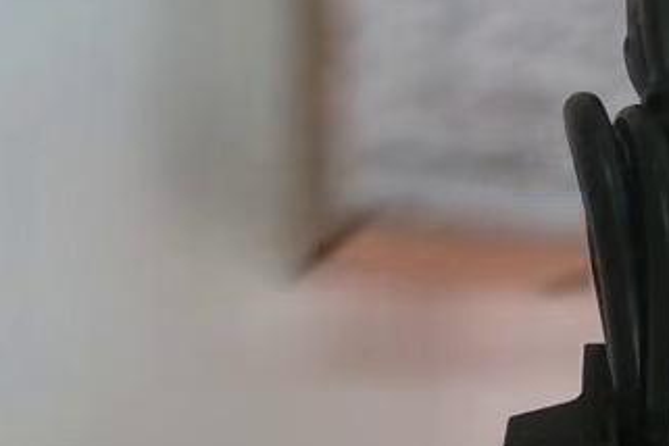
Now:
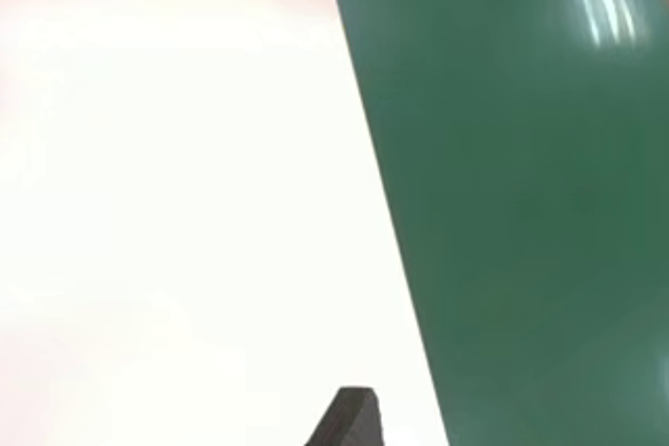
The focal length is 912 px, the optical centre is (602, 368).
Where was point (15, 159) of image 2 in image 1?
out of view
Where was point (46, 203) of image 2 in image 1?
out of view
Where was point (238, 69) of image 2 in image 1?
hidden
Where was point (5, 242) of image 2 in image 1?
out of view
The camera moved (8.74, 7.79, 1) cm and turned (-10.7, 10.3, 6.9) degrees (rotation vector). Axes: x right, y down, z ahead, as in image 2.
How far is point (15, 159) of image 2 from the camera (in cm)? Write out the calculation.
Match in image 1: out of view, so can't triangulate
Estimated depth ≈ 28.8 cm
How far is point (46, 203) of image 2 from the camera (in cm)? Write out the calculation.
Match in image 1: out of view, so can't triangulate
Estimated depth ≈ 29.3 cm
